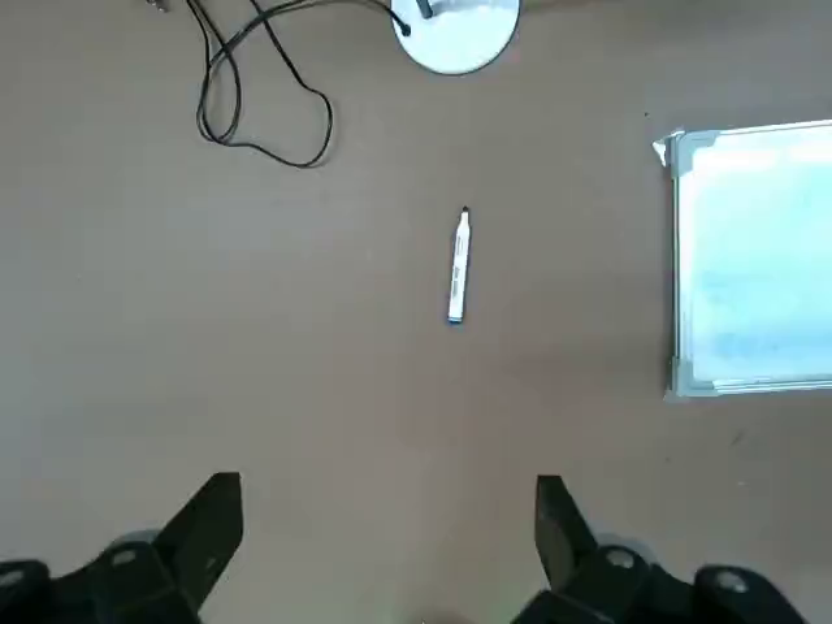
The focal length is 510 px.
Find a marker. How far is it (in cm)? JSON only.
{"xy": [463, 230], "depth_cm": 58.9}
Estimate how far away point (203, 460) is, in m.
0.667
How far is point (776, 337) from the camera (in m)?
0.571
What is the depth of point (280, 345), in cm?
63.4
